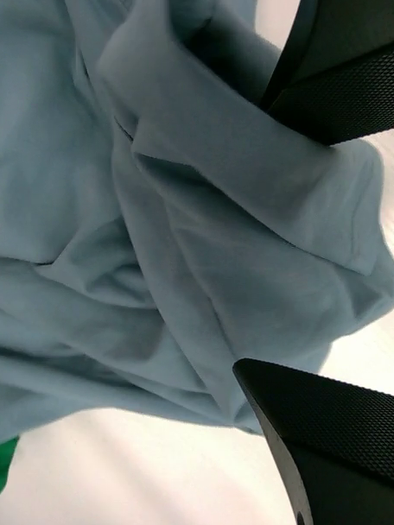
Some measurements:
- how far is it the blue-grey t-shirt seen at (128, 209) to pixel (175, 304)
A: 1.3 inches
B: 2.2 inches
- B: 2.2 inches
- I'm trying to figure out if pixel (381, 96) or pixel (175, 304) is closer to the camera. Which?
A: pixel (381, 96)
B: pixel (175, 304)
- A: pixel (381, 96)
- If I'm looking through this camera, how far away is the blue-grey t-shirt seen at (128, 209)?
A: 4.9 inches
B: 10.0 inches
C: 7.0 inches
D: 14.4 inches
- C: 7.0 inches
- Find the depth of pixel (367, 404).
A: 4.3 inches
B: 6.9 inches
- A: 4.3 inches
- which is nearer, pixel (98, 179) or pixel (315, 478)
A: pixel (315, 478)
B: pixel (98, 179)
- A: pixel (315, 478)
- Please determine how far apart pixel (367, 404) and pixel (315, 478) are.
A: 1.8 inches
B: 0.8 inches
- A: 1.8 inches
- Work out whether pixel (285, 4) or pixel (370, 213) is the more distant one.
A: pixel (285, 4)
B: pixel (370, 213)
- A: pixel (285, 4)
